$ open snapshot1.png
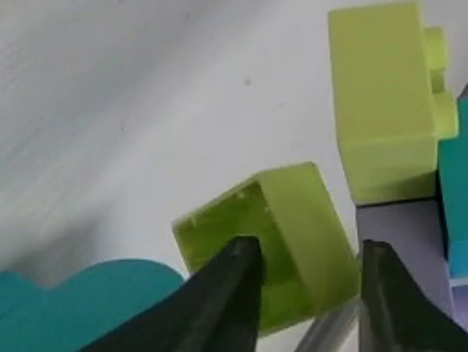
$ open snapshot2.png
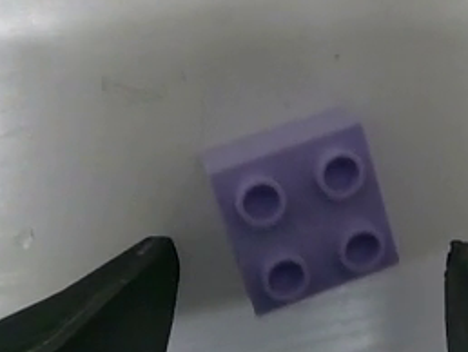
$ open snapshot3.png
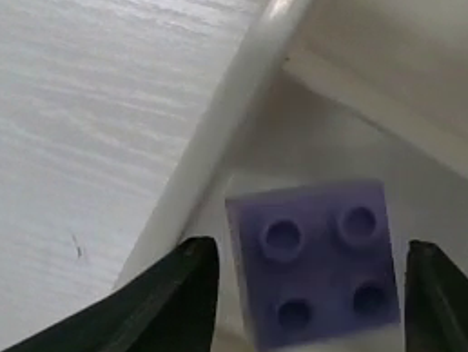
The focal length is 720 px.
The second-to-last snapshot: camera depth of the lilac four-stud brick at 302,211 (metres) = 0.136
